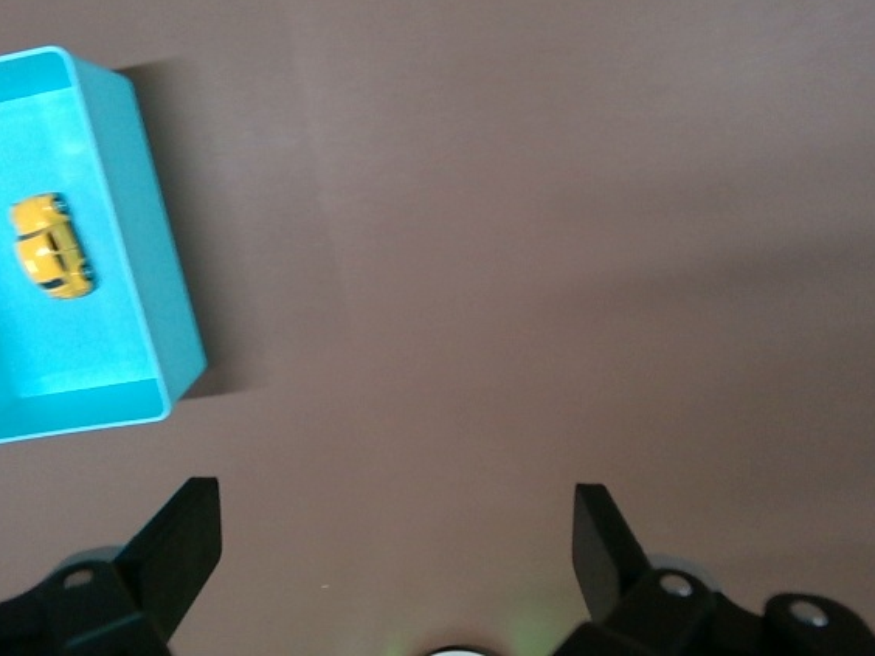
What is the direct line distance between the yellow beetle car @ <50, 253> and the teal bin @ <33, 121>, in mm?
131 mm
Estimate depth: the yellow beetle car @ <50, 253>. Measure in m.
0.574 m
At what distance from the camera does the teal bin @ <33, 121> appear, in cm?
58.2 cm
